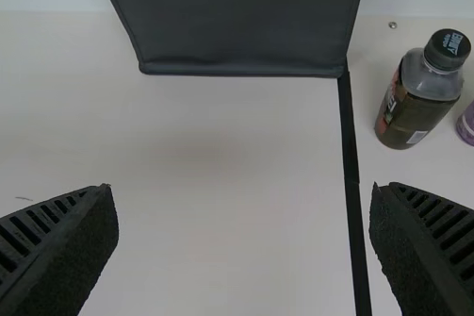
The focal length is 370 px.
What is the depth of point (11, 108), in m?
0.51
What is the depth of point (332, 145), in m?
0.49
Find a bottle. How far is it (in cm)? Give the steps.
Location: (425, 88)
Endpoints: (394, 76), (454, 102)
Span in pixels = sqrt((454 - 394)**2 + (102 - 76)**2) = 65 px
Real span ~ 6.9 cm
Distance = focal length * real span / span in pixels = 370 * 6.9 / 65 = 39.3 cm
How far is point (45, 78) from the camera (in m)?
0.53
